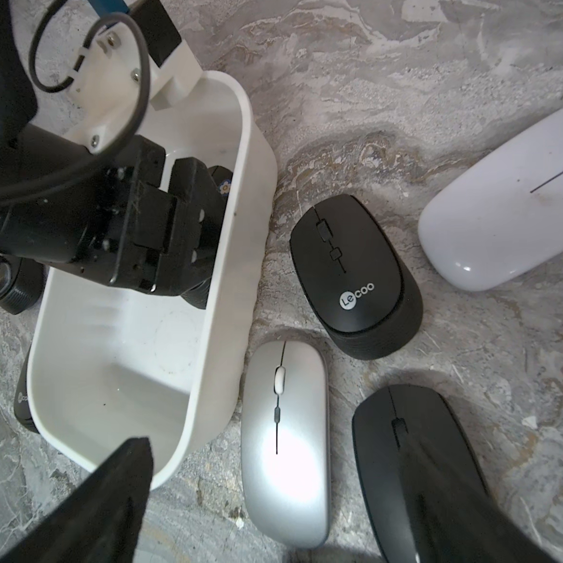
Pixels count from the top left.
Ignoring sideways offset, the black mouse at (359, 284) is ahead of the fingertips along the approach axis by 9.5 cm.
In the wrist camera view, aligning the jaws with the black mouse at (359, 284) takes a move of 4.4 cm right and 0.1 cm up.
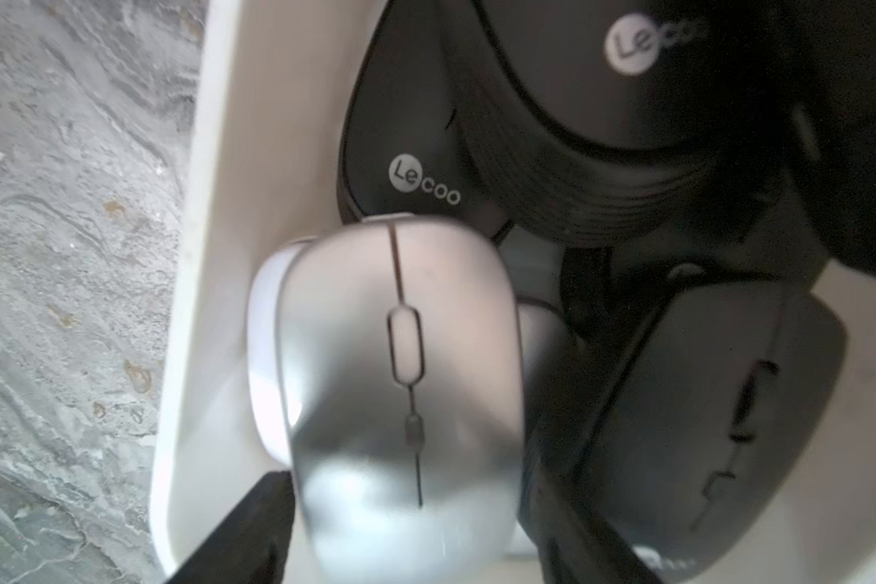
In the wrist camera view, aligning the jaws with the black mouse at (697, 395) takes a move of 6.0 cm right and 3.0 cm up.
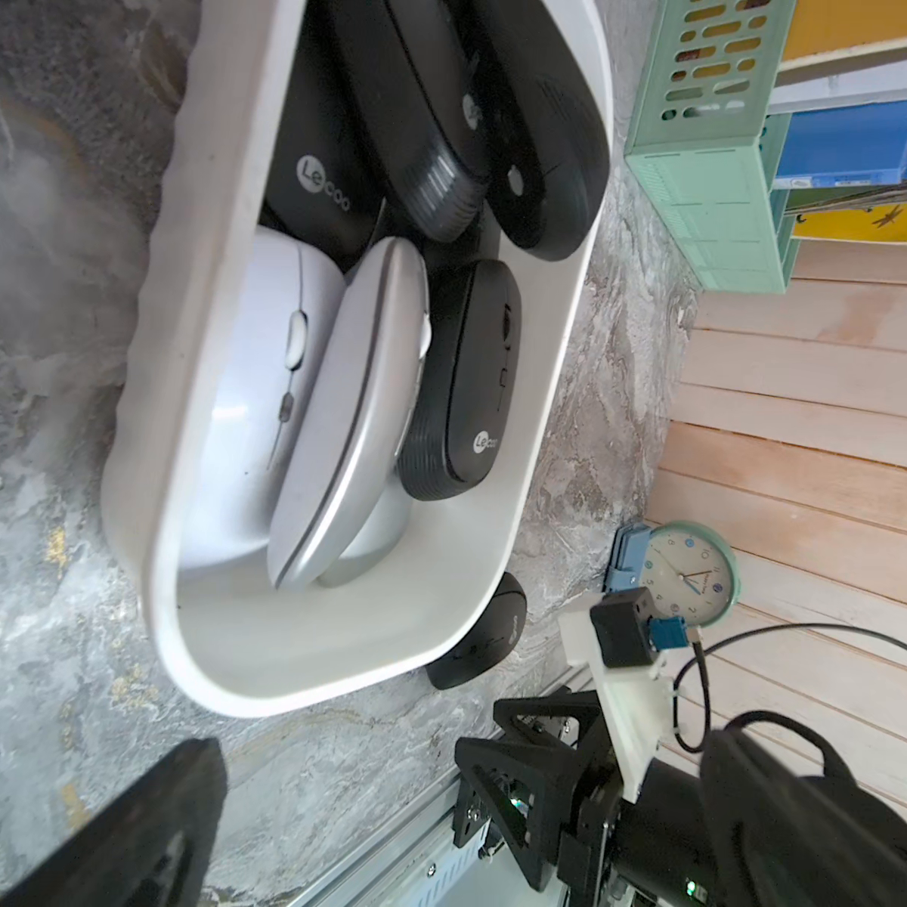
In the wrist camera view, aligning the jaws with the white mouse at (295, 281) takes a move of 4.5 cm left and 6.7 cm up.
